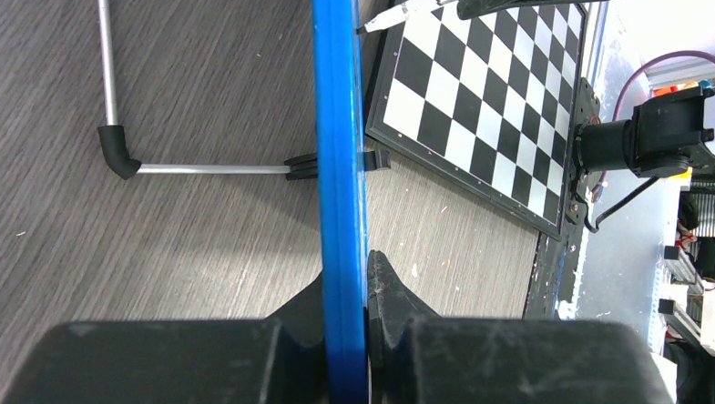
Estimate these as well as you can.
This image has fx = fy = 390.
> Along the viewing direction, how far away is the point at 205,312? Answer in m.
0.219
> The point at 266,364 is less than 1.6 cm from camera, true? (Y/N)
N
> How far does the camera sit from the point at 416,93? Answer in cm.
30.4
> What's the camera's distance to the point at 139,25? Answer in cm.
20.2
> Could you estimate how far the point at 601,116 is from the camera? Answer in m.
0.593
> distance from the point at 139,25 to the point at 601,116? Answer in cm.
62.3
